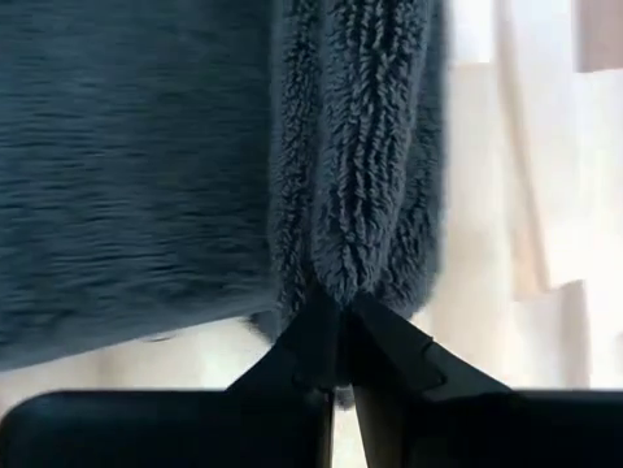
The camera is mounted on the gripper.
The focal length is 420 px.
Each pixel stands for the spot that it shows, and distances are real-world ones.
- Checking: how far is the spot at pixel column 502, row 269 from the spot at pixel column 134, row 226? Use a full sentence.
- The vector from the spot at pixel column 502, row 269 to the spot at pixel column 134, row 226 has a length of 0.150 metres.
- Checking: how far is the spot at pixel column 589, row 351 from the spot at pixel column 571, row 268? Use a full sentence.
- The vector from the spot at pixel column 589, row 351 to the spot at pixel column 571, row 268 has a length of 0.047 metres.
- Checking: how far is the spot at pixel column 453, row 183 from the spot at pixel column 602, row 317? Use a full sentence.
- The vector from the spot at pixel column 453, row 183 to the spot at pixel column 602, row 317 has a length of 0.118 metres.
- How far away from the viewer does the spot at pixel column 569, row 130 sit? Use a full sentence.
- From the lens, the spot at pixel column 569, row 130 is about 0.190 metres away.
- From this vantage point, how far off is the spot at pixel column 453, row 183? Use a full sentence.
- From the lens, the spot at pixel column 453, row 183 is about 0.169 metres away.
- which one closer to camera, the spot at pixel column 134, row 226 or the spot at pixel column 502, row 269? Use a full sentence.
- Of the spot at pixel column 134, row 226 and the spot at pixel column 502, row 269, the one in front from the camera's view is the spot at pixel column 134, row 226.
